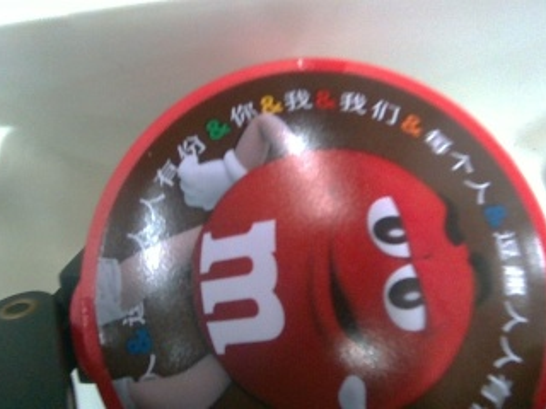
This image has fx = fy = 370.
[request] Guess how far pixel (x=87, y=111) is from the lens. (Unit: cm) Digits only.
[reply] 7.2
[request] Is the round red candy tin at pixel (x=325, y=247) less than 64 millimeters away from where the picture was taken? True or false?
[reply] True.
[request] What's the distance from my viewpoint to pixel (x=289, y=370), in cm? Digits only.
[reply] 4.5
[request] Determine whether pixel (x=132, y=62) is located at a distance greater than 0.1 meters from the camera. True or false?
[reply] False.
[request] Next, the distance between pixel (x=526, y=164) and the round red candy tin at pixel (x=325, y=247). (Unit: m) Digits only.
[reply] 0.121
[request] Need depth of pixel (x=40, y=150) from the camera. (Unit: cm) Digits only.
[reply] 7.9
